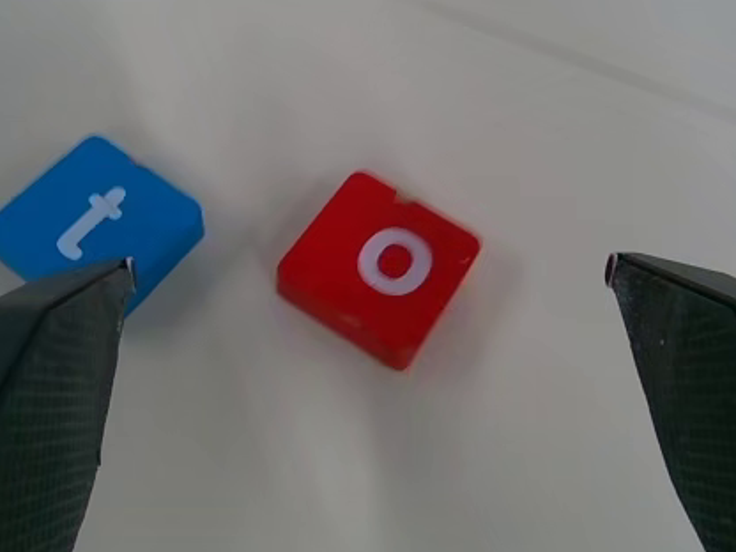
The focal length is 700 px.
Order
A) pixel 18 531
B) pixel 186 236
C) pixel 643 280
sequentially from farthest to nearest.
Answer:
pixel 186 236 > pixel 643 280 > pixel 18 531

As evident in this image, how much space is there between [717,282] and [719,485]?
2.3cm

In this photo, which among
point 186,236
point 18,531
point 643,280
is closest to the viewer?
point 18,531

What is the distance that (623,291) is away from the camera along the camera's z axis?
0.104m

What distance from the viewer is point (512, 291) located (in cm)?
13.8

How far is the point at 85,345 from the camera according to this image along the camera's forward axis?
0.082 metres

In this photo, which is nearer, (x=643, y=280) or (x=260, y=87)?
(x=643, y=280)

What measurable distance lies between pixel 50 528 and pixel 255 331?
6.5 centimetres

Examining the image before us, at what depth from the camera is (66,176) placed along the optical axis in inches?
5.44

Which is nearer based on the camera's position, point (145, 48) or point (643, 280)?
point (643, 280)

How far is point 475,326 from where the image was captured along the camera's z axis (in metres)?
0.135

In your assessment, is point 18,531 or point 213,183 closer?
point 18,531

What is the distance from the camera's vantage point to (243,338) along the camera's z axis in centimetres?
13.2

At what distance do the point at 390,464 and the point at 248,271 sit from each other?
4.6 centimetres

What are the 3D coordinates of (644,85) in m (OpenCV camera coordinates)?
(0.069, -0.047, 0.172)

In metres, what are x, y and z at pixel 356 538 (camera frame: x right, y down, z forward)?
(-0.002, 0.042, 0.116)

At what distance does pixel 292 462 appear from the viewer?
0.396 ft

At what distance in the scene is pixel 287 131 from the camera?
155 millimetres

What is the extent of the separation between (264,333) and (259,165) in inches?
1.53

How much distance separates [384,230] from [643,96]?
0.262 feet

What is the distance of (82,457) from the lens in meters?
0.080

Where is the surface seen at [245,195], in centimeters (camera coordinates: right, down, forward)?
(-2.6, -1.7, 14.7)

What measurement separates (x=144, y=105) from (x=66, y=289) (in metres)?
0.085
